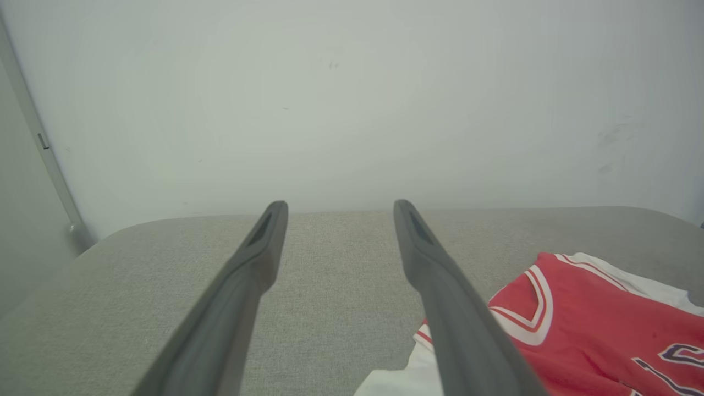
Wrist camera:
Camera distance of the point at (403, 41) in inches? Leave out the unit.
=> 21.9
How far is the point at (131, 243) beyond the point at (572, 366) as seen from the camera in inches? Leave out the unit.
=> 7.7
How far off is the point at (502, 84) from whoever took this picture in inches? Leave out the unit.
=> 23.9
